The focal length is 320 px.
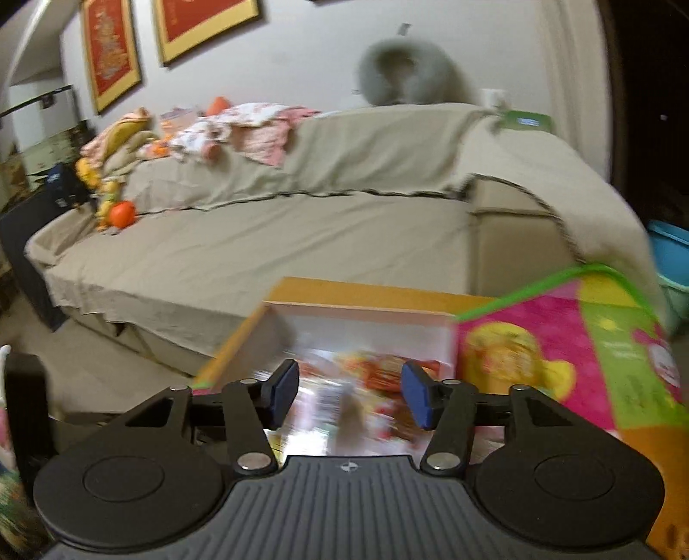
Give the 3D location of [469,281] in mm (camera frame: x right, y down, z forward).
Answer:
(167, -13, 431)

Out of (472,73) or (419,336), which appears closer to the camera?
(419,336)

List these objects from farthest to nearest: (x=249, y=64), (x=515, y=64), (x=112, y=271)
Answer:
(x=249, y=64), (x=112, y=271), (x=515, y=64)

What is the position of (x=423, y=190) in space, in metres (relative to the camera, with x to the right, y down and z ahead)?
(0.224, -0.305, 0.929)

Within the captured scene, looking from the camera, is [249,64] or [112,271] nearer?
[112,271]

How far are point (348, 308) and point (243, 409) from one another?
9.43 inches

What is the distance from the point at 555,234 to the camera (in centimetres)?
32.5

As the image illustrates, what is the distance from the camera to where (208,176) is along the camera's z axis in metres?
1.217

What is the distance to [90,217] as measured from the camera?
150.8 centimetres

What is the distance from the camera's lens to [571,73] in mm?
472

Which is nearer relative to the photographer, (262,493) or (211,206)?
(262,493)

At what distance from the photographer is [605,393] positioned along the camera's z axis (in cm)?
23.3

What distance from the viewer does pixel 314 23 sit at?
0.917 metres

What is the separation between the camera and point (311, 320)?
333 mm

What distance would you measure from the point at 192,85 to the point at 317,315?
157.4cm

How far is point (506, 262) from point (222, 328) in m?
0.582

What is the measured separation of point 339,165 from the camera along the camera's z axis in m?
1.006

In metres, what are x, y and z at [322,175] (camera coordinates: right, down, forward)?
(-0.094, -0.391, 1.043)

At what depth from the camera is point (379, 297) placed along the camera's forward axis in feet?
1.438

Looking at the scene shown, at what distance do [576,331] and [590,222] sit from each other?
13.1 centimetres

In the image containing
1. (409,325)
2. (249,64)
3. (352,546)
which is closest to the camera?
(352,546)

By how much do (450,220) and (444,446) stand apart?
0.769 m

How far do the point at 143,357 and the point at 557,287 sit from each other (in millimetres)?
1395
